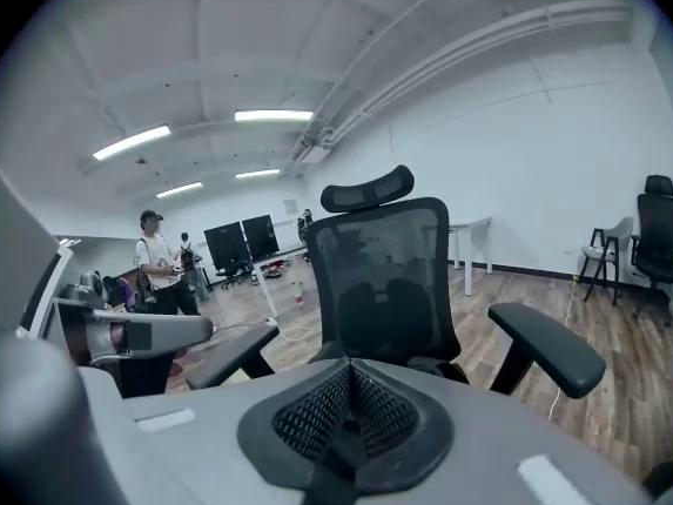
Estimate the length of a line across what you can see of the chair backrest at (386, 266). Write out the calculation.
Physical span ≈ 46.5 cm
Edge pixels: (315, 273), (446, 261)
Span in the image = √((446 − 315)² + (273 − 261)²) = 132 px
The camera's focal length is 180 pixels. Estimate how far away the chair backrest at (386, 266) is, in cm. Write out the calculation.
Distance = focal length × physical span ÷ span in the image = 180 × 46.5 ÷ 132 = 63.4 cm
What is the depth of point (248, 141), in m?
3.478
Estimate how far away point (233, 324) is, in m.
2.140
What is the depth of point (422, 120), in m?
2.254
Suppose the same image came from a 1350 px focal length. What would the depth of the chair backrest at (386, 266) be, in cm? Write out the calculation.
Distance = focal length × physical span ÷ span in the image = 1350 × 46.5 ÷ 132 = 475.6 cm
